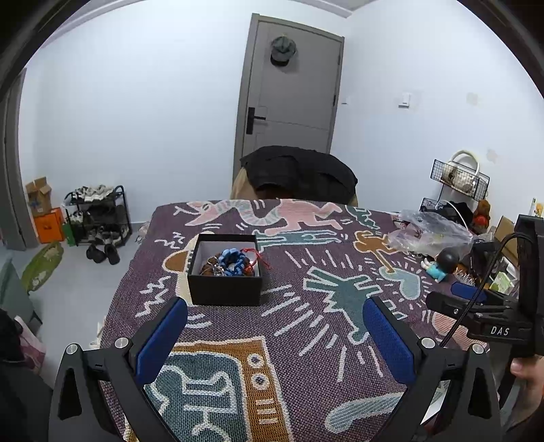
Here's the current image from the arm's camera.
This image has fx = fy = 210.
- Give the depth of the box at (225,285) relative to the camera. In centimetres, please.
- 27.6 centimetres
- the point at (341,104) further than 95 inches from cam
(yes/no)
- no
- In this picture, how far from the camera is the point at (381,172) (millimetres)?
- 1225 millimetres
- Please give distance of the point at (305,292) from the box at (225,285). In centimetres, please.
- 14.0 centimetres
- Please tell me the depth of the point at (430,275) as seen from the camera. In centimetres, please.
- 40.7 centimetres
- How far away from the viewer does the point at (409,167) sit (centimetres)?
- 98.6 centimetres
